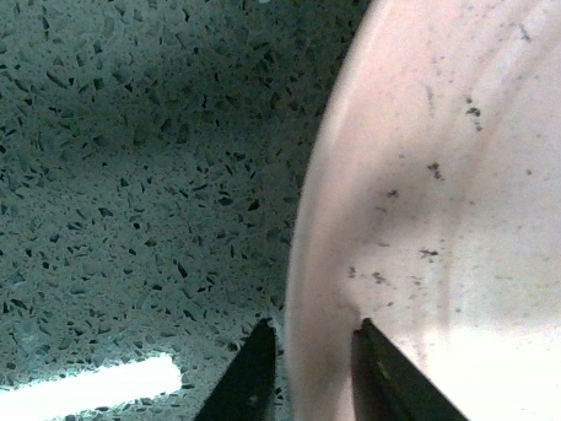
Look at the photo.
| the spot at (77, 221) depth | 103 millimetres |
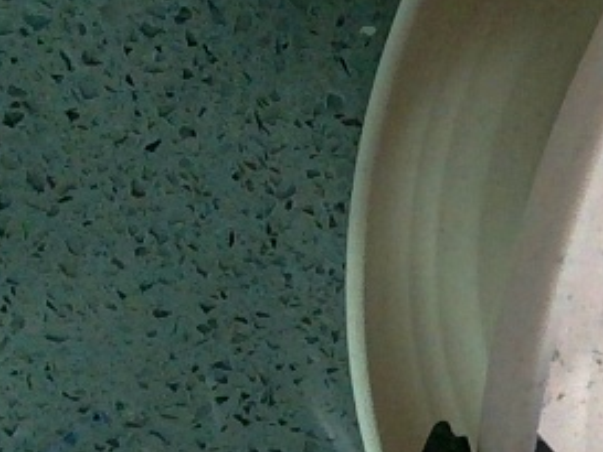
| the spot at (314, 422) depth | 162 millimetres |
